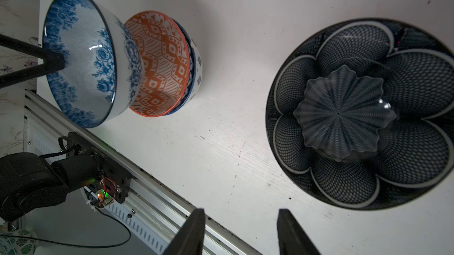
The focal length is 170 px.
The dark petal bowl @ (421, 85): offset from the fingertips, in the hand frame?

Right: 12.0 centimeters, up: 5.7 centimeters, forward: 4.9 centimeters.

